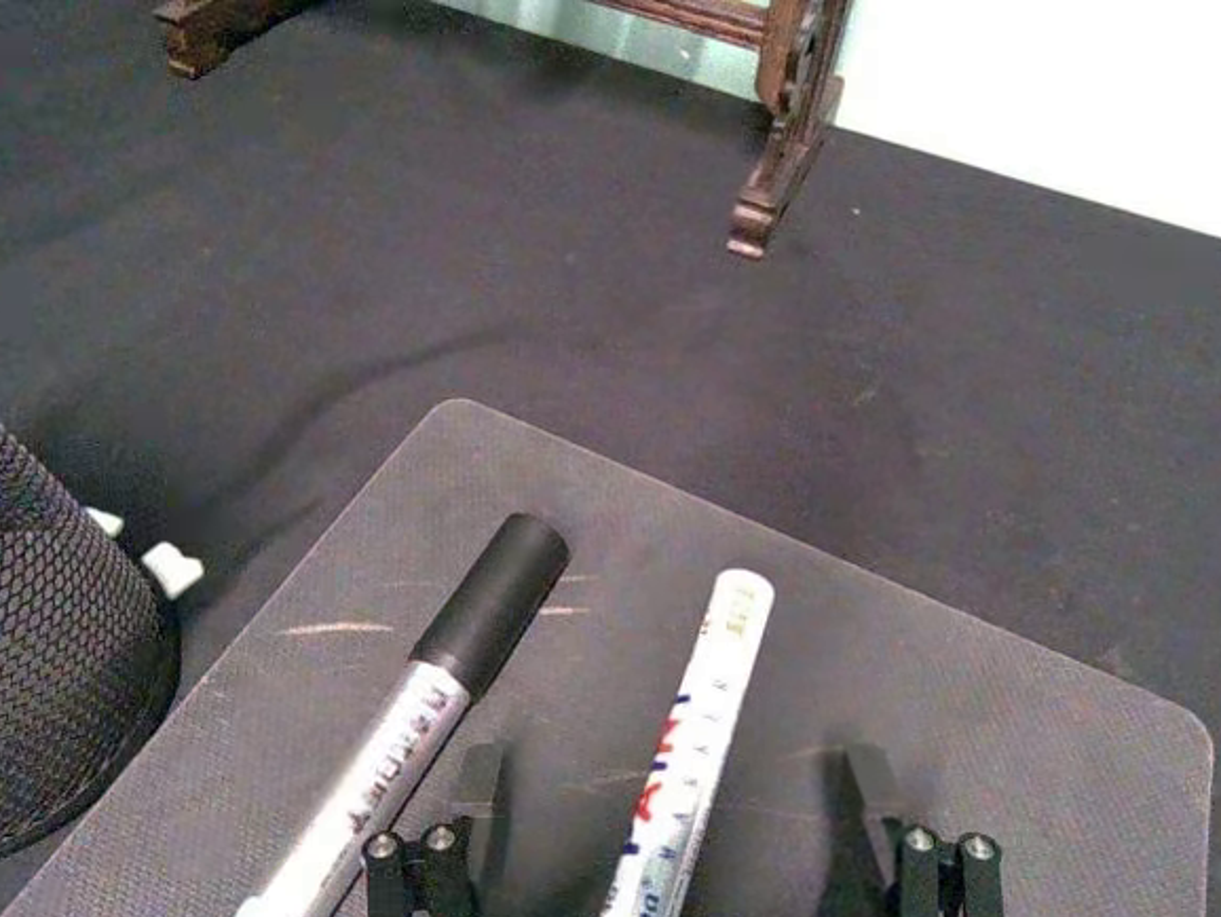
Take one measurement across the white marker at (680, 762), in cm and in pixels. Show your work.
Real size ≈ 1.5 cm
Endpoints: (656, 754), (722, 776)
Apparent size = sqrt((722 - 656)^2 + (776 - 754)^2) = 70 px
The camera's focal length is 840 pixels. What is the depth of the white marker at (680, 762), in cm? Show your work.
Distance = focal length * real size / apparent size = 840 * 1.5 / 70 = 18.0 cm
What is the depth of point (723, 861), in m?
0.182
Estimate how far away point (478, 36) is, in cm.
37.4
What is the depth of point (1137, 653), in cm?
21.7
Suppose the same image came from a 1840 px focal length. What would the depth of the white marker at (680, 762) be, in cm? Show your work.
Distance = focal length * real size / apparent size = 1840 * 1.5 / 70 = 39.4 cm
